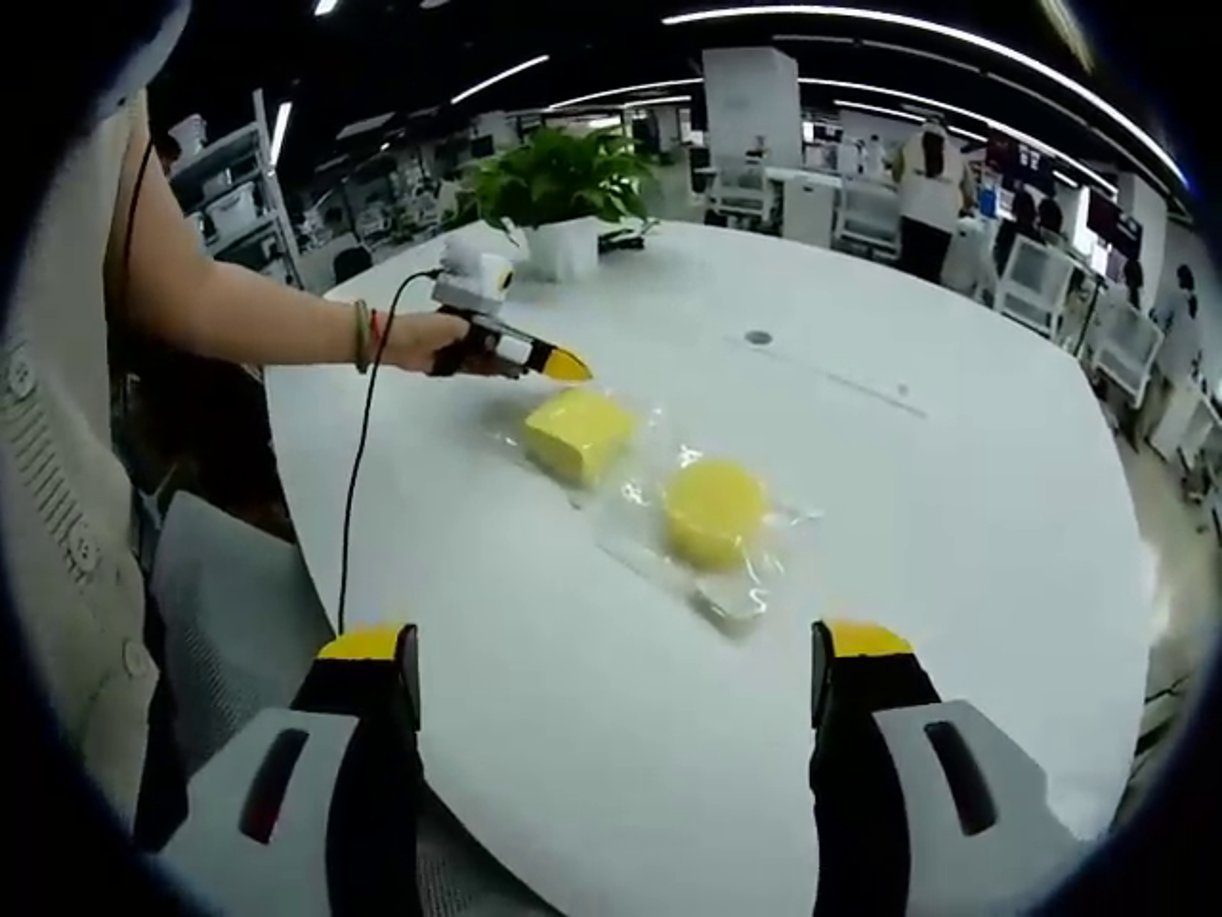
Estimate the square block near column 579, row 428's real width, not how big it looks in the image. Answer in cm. 9.5
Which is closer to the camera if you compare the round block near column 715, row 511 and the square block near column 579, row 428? round block
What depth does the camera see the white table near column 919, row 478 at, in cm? 31.5
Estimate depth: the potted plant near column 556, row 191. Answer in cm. 61.8
